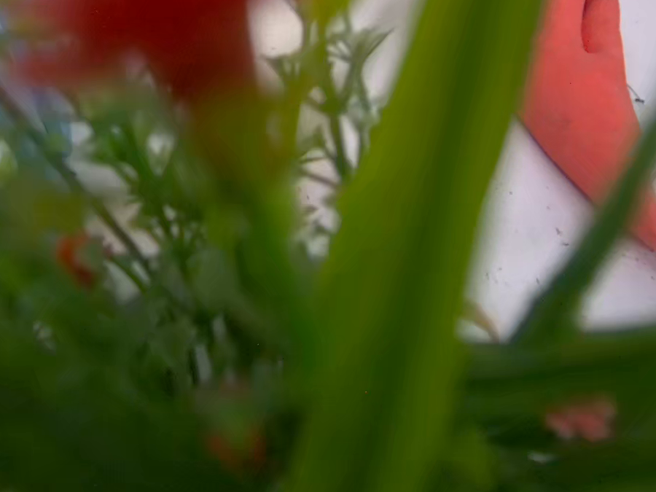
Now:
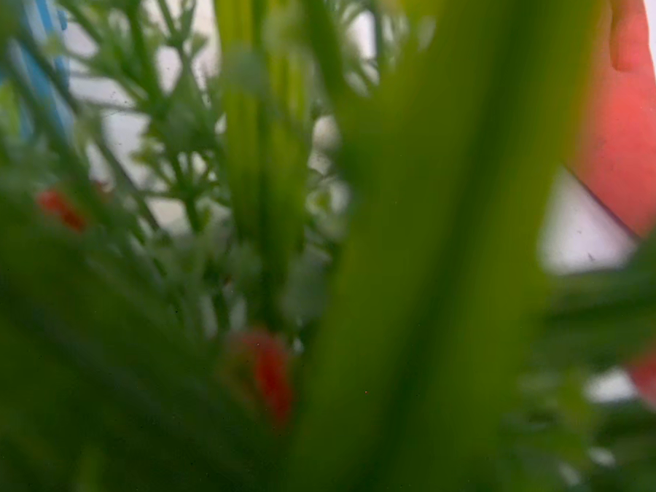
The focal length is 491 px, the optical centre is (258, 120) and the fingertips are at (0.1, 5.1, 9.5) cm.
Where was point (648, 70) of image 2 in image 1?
[617, 51]
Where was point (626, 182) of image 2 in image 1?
[589, 157]
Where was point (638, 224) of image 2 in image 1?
[598, 193]
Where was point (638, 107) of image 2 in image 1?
[604, 88]
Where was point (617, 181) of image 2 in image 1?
[581, 156]
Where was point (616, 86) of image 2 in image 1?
[584, 67]
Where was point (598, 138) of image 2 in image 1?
[563, 118]
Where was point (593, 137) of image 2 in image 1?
[560, 117]
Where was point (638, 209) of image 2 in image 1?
[599, 181]
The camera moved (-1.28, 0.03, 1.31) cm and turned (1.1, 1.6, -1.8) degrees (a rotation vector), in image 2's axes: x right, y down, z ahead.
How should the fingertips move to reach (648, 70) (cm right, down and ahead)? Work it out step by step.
Match in image 1: (617, 51)
Lens distortion: small
Without the rotation = (617, 51) rotated by (-1.1, -1.6, 1.8) degrees = (597, 73)
Disparity in x = 597 - 648 = -51 px
Pixels from centre = 597 - 258 = 339 px
Depth = (focal length * move right - pixels from centre * move ahead) / disparity = (491 * (-1.28) - 339 * 1.31) / (-51) = (-628.48 - 444.09) / (-51) = -1072.57 / (-51) = 21.0 cm
Right of the camera = (x - centre x) * depth / focal length = (648 - 258) * 21.0 / 491 = 16.7 cm
Down from the camera = (y - centre y) * depth / focal length = (70 - 120) * 21.0 / 491 = -2.1 cm
From the fingertips = (right, down, depth) - fingertips = (16.7, -2.1, 21.0) - (0.1, 5.1, 9.5) = (16.6, -7.2, 11.5) cm
Between the fingers? no
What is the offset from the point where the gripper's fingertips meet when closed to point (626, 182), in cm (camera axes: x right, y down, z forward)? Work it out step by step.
Match in image 1: (589, 157)
Lens distortion: small
Without the rotation = (589, 157) rotated by (-1.1, -1.6, 1.8) degrees = (569, 176)
Disparity in x = 569 - 626 = -57 px
Pixels from centre = 569 - 258 = 311 px
Depth = (focal length * move right - pixels from centre * move ahead) / disparity = (491 * (-1.28) - 311 * 1.31) / (-57) = (-628.48 - 407.41) / (-57) = -1035.89 / (-57) = 18.2 cm
Right of the camera = (x - centre x) * depth / focal length = (626 - 258) * 18.2 / 491 = 13.6 cm
Down from the camera = (y - centre y) * depth / focal length = (182 - 120) * 18.2 / 491 = 2.3 cm
From the fingertips = (right, down, depth) - fingertips = (13.6, 2.3, 18.2) - (0.1, 5.1, 9.5) = (13.5, -2.8, 8.7) cm
Between the fingers? no
